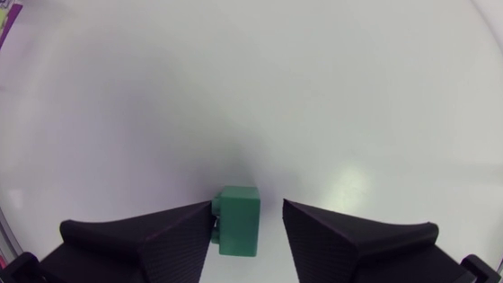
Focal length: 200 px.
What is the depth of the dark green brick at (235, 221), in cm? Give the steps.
Real size ≈ 2.5 cm
Endpoints: (216, 221), (259, 221)
Size in the image = 259 - 216 = 43 px
Depth = focal length · real size / size in the image = 200 · 2.5 / 43 = 11.6 cm
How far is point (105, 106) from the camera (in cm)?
12.1
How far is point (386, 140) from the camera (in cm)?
12.7
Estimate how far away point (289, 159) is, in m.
0.124
